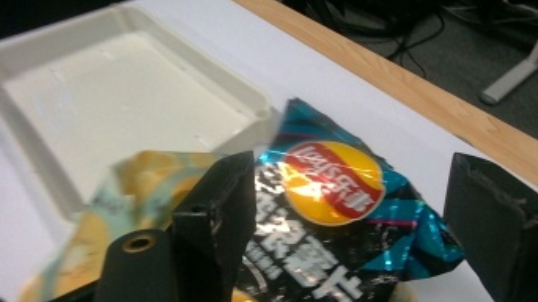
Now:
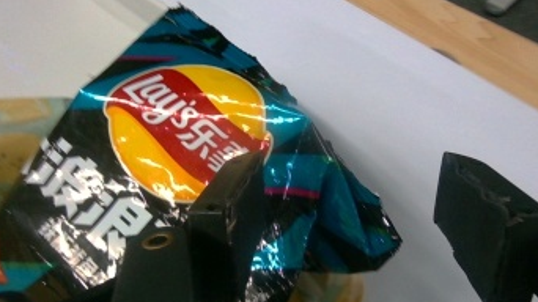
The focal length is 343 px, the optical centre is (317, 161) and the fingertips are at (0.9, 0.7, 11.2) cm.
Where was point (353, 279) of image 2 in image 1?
[412, 298]
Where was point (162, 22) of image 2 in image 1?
[292, 110]
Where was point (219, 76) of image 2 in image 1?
[348, 149]
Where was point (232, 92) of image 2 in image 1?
[358, 159]
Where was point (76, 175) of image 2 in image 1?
[271, 215]
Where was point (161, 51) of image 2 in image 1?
[301, 130]
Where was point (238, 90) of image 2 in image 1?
[361, 159]
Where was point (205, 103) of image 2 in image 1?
[344, 165]
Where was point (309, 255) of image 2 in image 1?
[403, 265]
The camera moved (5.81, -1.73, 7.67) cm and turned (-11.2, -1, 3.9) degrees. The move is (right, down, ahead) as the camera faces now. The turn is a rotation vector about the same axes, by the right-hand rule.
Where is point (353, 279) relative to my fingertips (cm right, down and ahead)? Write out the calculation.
Same point in image 1: (412, 298)
Lens distortion: small
Corrected for the turn = (412, 298) rotated by (11.2, 1, -3.9) degrees = (420, 219)
Disparity in x = 420 - 353 = 67 px
Pixels from centre = 420 - 317 = 103 px
Depth = (focal length * move right - pixels from centre * move ahead) / disparity = (343 * 5.81 - 103 * 7.67) / 67 = (1992.83 - 790.01) / 67 = 1202.82 / 67 = 18.0 cm
Right of the camera = (x - centre x) * depth / focal length = (353 - 317) * 18.0 / 343 = 1.9 cm
Down from the camera = (y - centre y) * depth / focal length = (279 - 161) * 18.0 / 343 = 6.2 cm
Offset = (right, down, depth) - fingertips = (1.9, 6.2, 18.0) - (0.9, 0.7, 11.2) = (1.0, 5.5, 6.8) cm
Would the fingertips close on that exact spot? no
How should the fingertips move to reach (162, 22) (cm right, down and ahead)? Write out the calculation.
Same point in image 1: (292, 110)
Lens distortion: small
Corrected for the turn = (292, 110) rotated by (11.2, 1, -3.9) degrees = (291, 40)
Disparity in x = 291 - 162 = 129 px
Pixels from centre = 291 - 317 = -26 px
Depth = (focal length * move right - pixels from centre * move ahead) / disparity = (343 * 5.81 - (-26) * 7.67) / 129 = (1992.83 - (-199.42)) / 129 = 2192.25 / 129 = 17.0 cm
Right of the camera = (x - centre x) * depth / focal length = (162 - 317) * 17.0 / 343 = -7.7 cm
Down from the camera = (y - centre y) * depth / focal length = (22 - 161) * 17.0 / 343 = -6.9 cm
Offset = (right, down, depth) - fingertips = (-7.7, -6.9, 17.0) - (0.9, 0.7, 11.2) = (-8.6, -7.6, 5.8) cm
Would the fingertips close on that exact spot? no
